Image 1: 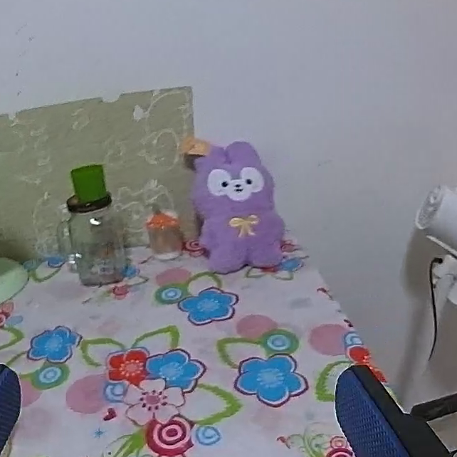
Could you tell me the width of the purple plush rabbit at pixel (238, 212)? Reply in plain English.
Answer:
From the image, the width of the purple plush rabbit at pixel (238, 212) is estimated at 13.1 centimetres.
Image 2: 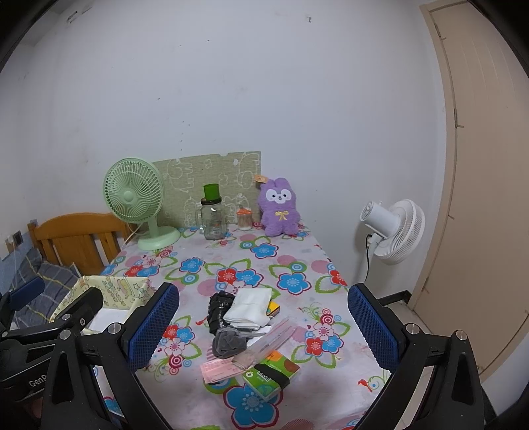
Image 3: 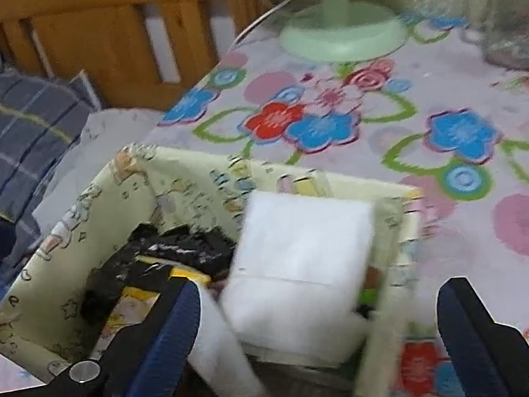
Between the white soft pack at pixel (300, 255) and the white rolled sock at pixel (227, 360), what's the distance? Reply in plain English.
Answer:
The vector from the white soft pack at pixel (300, 255) to the white rolled sock at pixel (227, 360) has a length of 6.1 centimetres.
